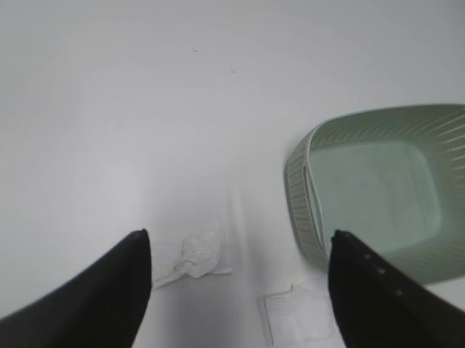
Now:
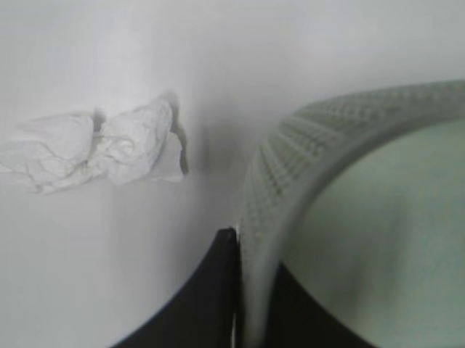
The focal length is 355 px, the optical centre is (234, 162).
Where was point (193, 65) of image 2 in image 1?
[228, 209]
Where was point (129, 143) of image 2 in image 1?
[200, 253]
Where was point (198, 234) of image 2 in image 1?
[238, 311]
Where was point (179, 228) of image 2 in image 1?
[226, 308]
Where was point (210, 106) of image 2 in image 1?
[238, 230]
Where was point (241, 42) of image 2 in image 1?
[251, 195]
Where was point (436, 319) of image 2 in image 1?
hidden
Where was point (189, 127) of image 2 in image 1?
[228, 243]
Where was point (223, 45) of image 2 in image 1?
[242, 198]
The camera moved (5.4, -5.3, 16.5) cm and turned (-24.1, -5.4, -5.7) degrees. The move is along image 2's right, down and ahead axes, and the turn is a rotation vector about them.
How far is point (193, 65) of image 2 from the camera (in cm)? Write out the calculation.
In image 1: (228, 209)
Lens distortion: small
Corrected for the turn = (228, 209) rotated by (24.1, 5.4, 5.7) degrees = (265, 57)
Parallax in x = 265 - 193 = 72 px
Pixels from centre = 265 - 234 = 31 px
Depth = (focal length * move right - pixels from centre * move ahead) / parallax = (355 * 5.4 - 31 * 16.5) / 72 = (1917 - 511.5) / 72 = 1405.5 / 72 = 19.5 cm
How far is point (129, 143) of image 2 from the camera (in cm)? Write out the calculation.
In image 1: (200, 253)
Lens distortion: small
Corrected for the turn = (200, 253) rotated by (24.1, 5.4, 5.7) degrees = (233, 99)
Parallax in x = 233 - 129 = 104 px
Pixels from centre = 233 - 234 = -1 px
Depth = (focal length * move right - pixels from centre * move ahead) / parallax = (355 * 5.4 - (-1) * 16.5) / 104 = (1917 - (-16.5)) / 104 = 1933.5 / 104 = 18.6 cm
